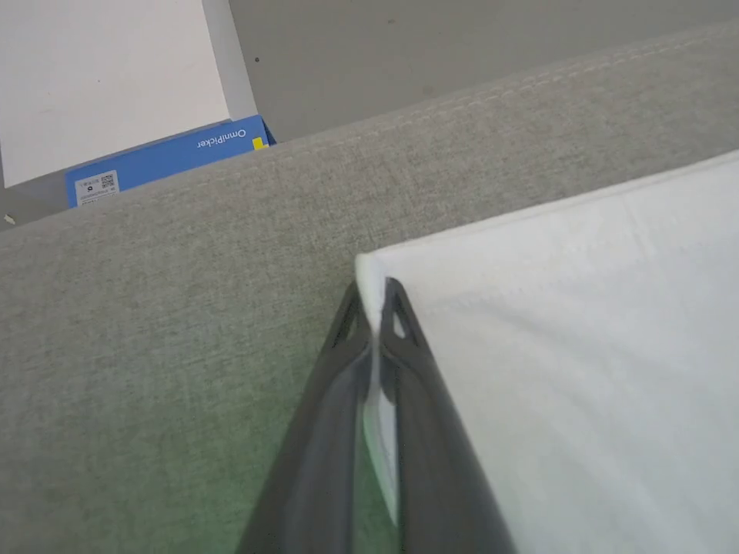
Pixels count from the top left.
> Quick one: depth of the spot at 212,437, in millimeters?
About 94 mm.
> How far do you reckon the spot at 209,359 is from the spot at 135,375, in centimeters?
About 2.2 cm.
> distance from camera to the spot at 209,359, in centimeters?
About 9.9 cm.
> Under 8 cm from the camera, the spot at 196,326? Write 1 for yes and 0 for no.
0
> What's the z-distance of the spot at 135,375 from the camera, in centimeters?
About 10.2 cm.
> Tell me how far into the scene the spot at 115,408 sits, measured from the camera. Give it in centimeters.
About 10.0 cm.
